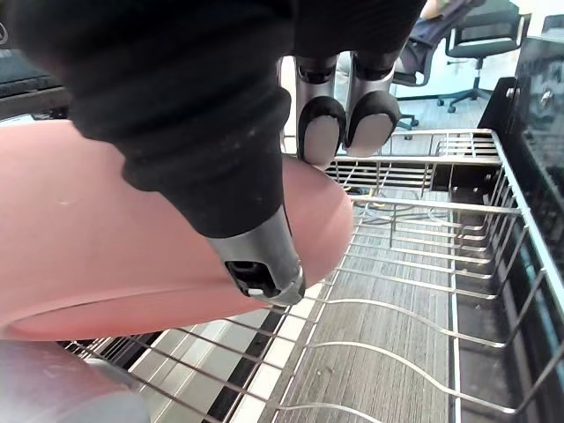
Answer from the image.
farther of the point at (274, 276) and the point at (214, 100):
point at (274, 276)
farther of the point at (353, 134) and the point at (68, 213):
point at (353, 134)
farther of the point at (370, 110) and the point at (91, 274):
point at (370, 110)
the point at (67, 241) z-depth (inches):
3
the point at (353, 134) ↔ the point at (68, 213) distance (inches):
4
